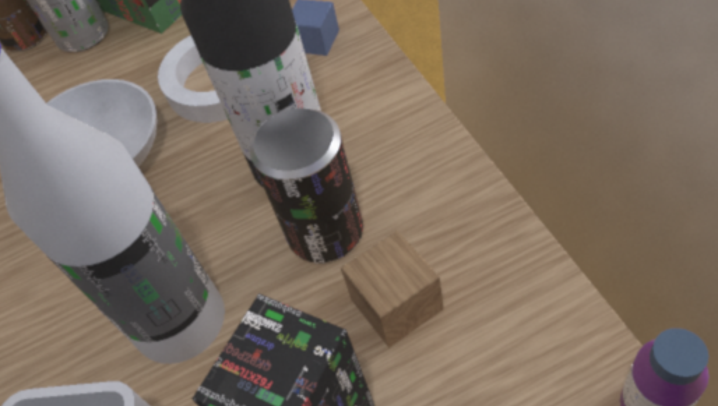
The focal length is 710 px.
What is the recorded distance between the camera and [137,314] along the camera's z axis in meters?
0.487

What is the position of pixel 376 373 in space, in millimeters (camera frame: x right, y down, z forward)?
(13, 126, 524)

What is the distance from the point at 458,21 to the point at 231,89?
88.5cm

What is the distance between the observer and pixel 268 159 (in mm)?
498

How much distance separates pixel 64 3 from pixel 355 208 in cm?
40.7

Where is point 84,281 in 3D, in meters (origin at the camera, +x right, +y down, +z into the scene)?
(-0.172, 0.049, 0.450)

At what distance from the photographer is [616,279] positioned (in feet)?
3.935

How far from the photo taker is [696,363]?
405mm

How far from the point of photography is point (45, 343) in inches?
22.90

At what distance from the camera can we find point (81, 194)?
1.309 ft

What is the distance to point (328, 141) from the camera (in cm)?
50.0

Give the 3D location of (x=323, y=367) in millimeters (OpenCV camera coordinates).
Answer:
(-20, 92, 396)

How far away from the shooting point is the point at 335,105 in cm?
68.9

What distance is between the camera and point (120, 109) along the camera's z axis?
0.706 meters
